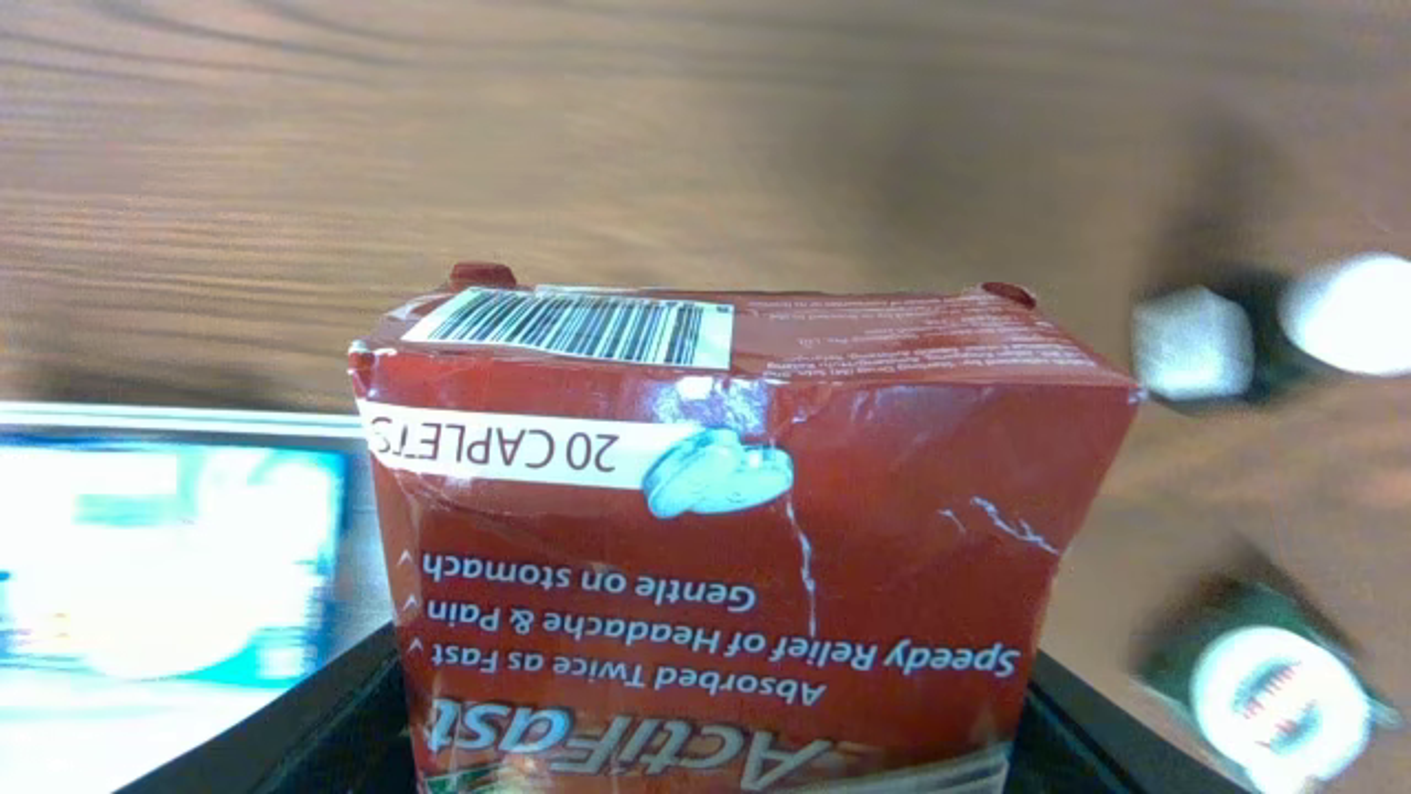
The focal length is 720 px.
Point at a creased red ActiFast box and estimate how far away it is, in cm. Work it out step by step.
Pixel: (728, 550)
Edges: (382, 528), (1076, 528)
Span in pixels = 1076 - 382 = 694 px
Real span ≈ 6.2 cm
Depth = focal length * real span / span in pixels = 720 * 6.2 / 694 = 6.4 cm
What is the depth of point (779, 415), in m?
0.06
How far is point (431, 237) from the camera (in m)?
0.34
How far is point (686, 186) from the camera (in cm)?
33.7
